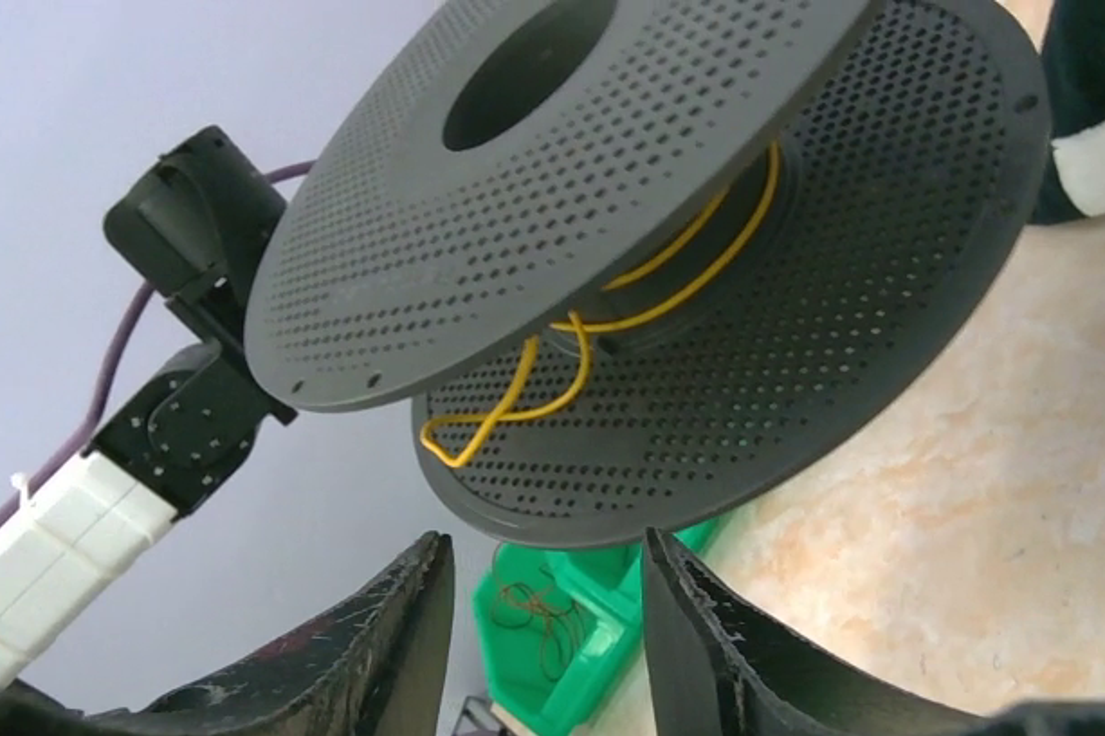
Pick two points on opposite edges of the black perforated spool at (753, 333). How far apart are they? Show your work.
Actual size ≈ 15.8 cm
Edges: (534, 544), (1036, 62)
Apparent size = √((1036 − 534)² + (544 − 62)²) = 696 px
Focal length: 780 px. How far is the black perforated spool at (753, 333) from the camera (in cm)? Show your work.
Depth = focal length × actual size ÷ apparent size = 780 × 15.8 ÷ 696 = 17.7 cm
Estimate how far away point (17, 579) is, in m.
0.365
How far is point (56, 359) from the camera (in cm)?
69.3
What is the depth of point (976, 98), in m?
0.176
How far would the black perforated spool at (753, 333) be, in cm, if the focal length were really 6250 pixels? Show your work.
Depth = focal length × actual size ÷ apparent size = 6250 × 15.8 ÷ 696 = 141.9 cm
